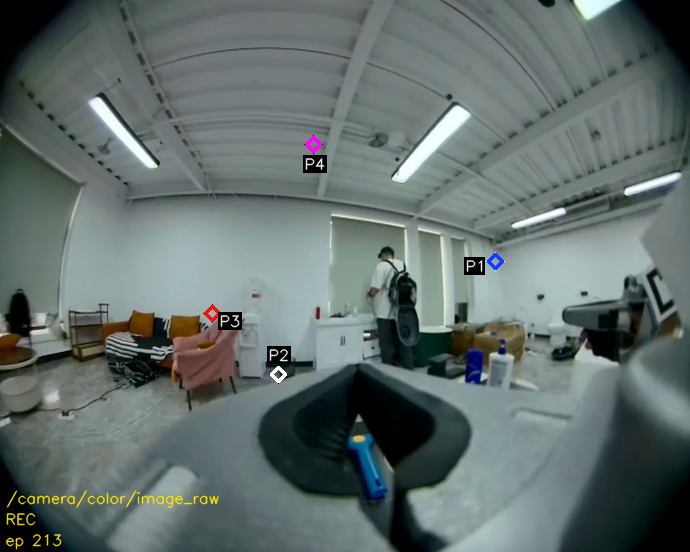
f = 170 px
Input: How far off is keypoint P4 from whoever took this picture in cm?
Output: Around 157cm.
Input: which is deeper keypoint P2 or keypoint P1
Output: It would be keypoint P1.
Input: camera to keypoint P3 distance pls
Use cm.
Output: It's about 190cm away.
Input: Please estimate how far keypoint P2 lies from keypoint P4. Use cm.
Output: Straight line: 266cm.
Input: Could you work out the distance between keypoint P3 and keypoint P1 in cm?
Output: Around 583cm.
